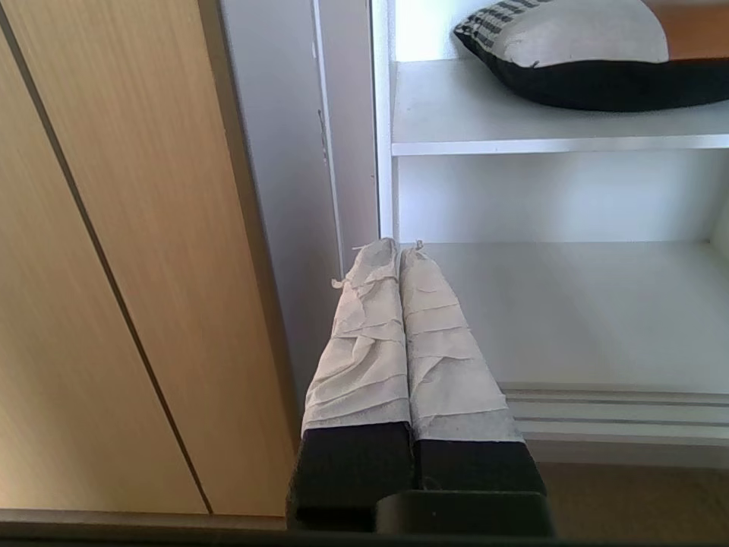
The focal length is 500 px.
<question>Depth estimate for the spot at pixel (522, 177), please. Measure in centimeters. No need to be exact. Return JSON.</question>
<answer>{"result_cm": 108}</answer>
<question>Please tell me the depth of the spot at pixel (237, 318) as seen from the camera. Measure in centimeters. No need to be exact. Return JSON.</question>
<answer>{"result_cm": 48}</answer>
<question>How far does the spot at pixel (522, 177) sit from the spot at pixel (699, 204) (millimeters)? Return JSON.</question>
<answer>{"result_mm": 373}</answer>
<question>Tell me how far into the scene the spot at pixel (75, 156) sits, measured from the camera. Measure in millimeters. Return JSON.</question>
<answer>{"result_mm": 395}</answer>
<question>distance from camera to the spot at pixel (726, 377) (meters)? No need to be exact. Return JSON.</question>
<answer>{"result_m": 0.84}</answer>
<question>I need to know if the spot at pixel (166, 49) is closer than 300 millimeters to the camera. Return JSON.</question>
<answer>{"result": false}</answer>
